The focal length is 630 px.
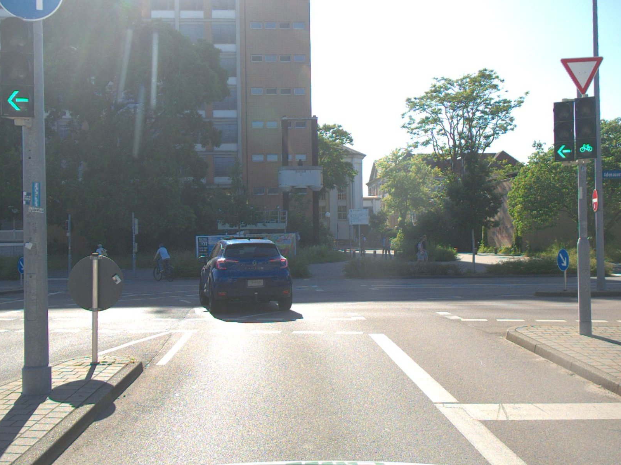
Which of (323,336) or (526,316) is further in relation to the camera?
(526,316)

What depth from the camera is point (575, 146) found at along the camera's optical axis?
36530 mm

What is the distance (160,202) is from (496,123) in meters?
35.1

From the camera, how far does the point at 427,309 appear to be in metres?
13.2

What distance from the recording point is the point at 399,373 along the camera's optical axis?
712 centimetres

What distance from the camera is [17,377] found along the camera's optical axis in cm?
692

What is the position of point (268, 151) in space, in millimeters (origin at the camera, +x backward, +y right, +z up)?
(-71331, -4823, 8834)

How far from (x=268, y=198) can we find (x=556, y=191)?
39131 millimetres

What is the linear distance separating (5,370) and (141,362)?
1730 mm

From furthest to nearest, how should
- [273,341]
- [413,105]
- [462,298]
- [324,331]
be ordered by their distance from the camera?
1. [413,105]
2. [462,298]
3. [324,331]
4. [273,341]

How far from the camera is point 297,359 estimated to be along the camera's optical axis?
7.82 m

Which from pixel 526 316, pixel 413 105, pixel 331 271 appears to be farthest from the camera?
pixel 413 105

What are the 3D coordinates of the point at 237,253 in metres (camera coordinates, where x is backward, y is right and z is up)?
(-13.02, -1.52, -0.42)

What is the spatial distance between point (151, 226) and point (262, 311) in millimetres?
32201

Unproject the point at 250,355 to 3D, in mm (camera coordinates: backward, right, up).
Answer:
(-8016, -767, -1509)

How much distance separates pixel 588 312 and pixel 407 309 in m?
3.52

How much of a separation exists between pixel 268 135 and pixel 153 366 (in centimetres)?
6502

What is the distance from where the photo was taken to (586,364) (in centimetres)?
700

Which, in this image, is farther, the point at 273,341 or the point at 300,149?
the point at 300,149

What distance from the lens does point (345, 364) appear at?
7538 millimetres

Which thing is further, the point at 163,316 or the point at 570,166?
the point at 570,166

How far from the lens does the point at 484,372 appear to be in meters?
7.04

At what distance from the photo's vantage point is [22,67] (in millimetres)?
5284
